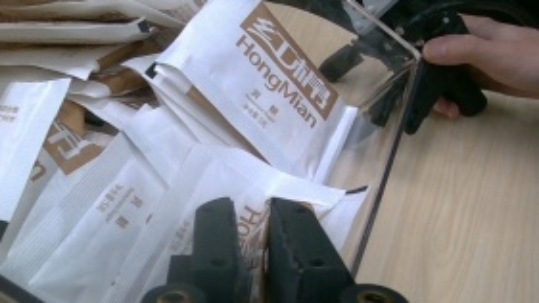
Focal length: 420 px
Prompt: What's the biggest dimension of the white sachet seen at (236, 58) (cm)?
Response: around 7 cm

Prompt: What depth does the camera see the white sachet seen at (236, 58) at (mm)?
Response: around 130 mm

